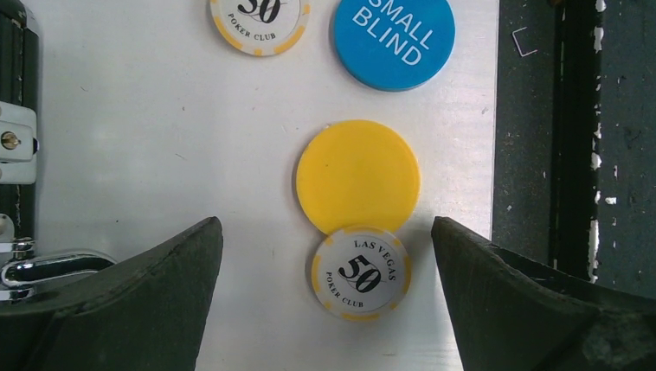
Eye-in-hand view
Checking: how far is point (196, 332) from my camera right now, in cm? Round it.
I'd estimate 12 centimeters.
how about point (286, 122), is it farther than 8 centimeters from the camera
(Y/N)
Y.
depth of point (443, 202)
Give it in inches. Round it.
It's 6 inches away.
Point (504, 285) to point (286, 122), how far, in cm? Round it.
Just about 10 centimeters.
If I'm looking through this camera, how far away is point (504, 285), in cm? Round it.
Roughly 9 centimeters from the viewpoint.
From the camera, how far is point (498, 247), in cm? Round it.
Approximately 11 centimeters.
